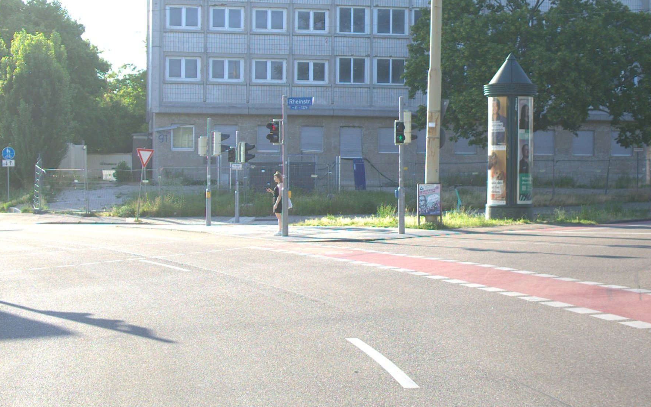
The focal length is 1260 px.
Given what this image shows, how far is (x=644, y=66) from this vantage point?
5738 cm

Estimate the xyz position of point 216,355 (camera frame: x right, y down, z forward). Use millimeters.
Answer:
(-932, 1298, 10809)

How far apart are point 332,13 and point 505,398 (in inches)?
2379

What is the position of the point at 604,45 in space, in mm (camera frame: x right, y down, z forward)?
(11563, -6496, 52096)

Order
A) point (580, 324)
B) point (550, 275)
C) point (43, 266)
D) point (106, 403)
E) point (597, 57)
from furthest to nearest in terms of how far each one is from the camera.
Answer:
point (597, 57), point (43, 266), point (550, 275), point (580, 324), point (106, 403)

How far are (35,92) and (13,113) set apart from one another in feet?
5.70

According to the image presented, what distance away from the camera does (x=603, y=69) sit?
1977 inches

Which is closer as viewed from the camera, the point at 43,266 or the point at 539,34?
the point at 43,266

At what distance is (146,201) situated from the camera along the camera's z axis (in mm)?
51996

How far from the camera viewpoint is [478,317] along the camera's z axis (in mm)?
13474

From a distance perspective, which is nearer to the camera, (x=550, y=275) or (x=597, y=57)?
(x=550, y=275)

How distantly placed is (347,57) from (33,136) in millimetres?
17189

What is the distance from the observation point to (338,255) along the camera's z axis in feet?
77.6

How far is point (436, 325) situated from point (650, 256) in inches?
410

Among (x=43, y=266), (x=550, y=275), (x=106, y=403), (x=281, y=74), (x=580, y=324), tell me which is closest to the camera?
(x=106, y=403)

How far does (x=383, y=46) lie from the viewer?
6837 cm

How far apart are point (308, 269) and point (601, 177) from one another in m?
52.4

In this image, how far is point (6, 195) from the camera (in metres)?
66.6

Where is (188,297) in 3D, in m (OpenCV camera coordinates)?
(-1.74, 1.19, 15.99)

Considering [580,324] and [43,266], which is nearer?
[580,324]

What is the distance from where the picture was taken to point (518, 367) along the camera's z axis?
1017cm

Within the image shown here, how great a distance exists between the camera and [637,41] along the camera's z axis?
53946 millimetres

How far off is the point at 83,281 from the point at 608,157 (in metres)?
55.6
